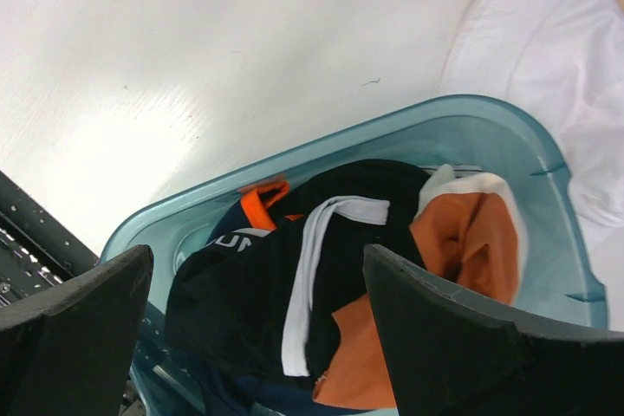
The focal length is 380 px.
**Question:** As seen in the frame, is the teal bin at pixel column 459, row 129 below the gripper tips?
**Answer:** No.

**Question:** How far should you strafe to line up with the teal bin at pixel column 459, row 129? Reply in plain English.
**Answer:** Lining my fingers up with the teal bin at pixel column 459, row 129 takes a sideways move of 15.4 centimeters right.

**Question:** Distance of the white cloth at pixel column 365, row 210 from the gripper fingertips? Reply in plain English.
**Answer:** The distance from the fingertips to the white cloth at pixel column 365, row 210 is 15.5 centimeters.

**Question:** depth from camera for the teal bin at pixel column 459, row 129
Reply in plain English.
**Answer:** The estimated depth of the teal bin at pixel column 459, row 129 from the camera is 28.5 centimeters.

